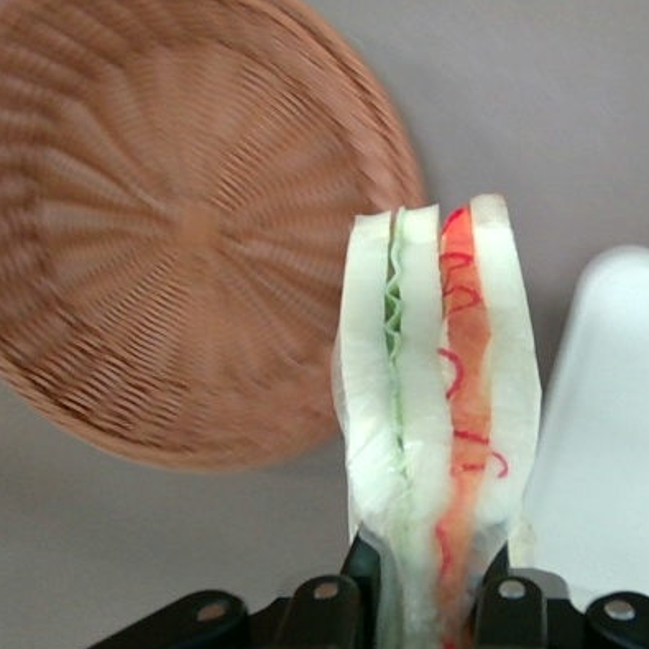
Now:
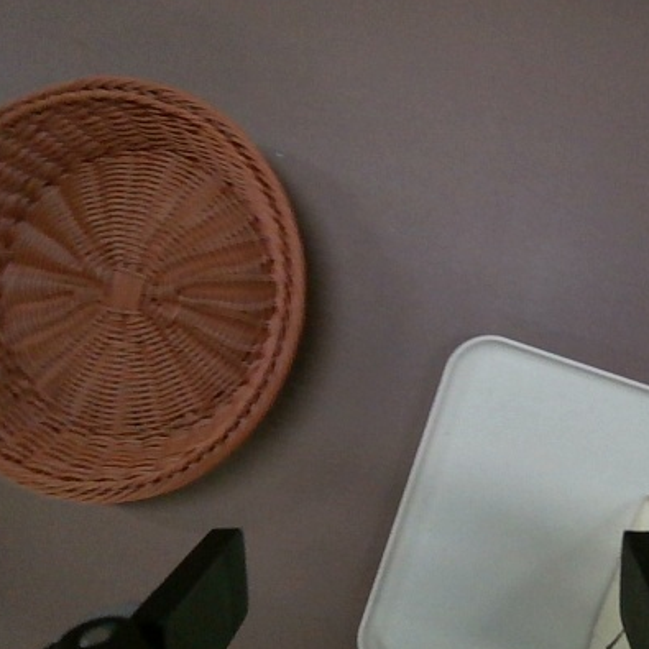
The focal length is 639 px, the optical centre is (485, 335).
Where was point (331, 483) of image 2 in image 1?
hidden
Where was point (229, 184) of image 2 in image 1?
[299, 84]
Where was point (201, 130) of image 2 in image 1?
[268, 19]
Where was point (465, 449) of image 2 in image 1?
[602, 376]
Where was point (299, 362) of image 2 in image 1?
hidden
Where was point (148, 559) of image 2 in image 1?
[268, 510]
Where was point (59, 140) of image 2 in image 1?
[76, 40]
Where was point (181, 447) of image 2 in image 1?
[294, 402]
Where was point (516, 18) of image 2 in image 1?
out of view
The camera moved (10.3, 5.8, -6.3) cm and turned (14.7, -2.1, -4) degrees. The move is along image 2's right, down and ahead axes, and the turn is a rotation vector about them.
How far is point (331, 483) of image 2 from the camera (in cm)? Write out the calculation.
Same point in image 1: hidden, so can't triangulate
Depth ≈ 47.5 cm
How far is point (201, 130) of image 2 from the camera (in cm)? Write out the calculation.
Same point in image 1: (268, 19)
Lens distortion: small
Without the rotation = (268, 19) rotated by (-14.7, 2.1, 4) degrees = (326, 194)
Disparity in x = 326 - 201 = 125 px
Pixels from centre = 326 - 485 = -159 px
Depth = (focal length × move right - pixels from centre × move ahead) / disparity = (639 × 10.3 - (-159) × (-6.3)) / 125 = (6581.7 - 1001.7) / 125 = 5580 / 125 = 44.6 cm
